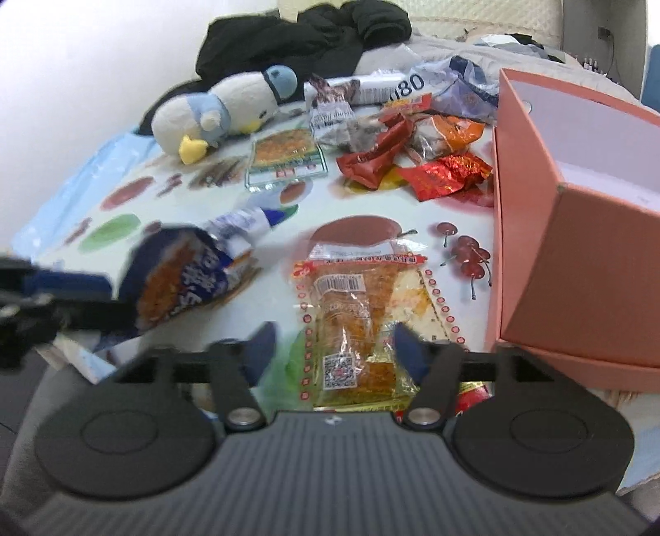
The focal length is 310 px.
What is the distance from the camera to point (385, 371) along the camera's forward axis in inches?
5.73

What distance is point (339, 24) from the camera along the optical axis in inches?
27.68

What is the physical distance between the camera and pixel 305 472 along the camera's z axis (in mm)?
42

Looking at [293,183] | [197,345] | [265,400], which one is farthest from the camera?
[293,183]

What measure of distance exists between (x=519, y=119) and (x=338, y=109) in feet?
1.156

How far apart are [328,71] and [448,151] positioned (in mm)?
418

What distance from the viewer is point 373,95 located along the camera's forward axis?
51.2cm

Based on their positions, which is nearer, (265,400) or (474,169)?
(265,400)

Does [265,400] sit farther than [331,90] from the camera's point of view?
No

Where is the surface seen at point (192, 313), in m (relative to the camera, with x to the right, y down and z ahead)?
(-0.110, 0.044, 0.215)

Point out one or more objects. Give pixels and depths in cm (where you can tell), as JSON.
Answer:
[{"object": "green-edged snack pack", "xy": [285, 163], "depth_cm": 37.4}, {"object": "plush penguin", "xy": [227, 111], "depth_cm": 43.6}, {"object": "pink open box", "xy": [578, 230], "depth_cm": 8.2}, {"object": "clear orange snack packet", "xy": [354, 313]}, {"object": "grey blanket", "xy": [474, 45]}]

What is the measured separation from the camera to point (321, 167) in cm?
36.0

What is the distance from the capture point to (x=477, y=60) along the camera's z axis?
1.870 ft

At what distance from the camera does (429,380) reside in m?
0.070

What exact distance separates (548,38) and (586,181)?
177.9cm

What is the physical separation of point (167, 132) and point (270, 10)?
6.312 ft

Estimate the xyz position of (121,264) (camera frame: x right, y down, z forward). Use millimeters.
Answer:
(-227, 9, 268)

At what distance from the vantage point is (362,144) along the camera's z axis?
371 mm
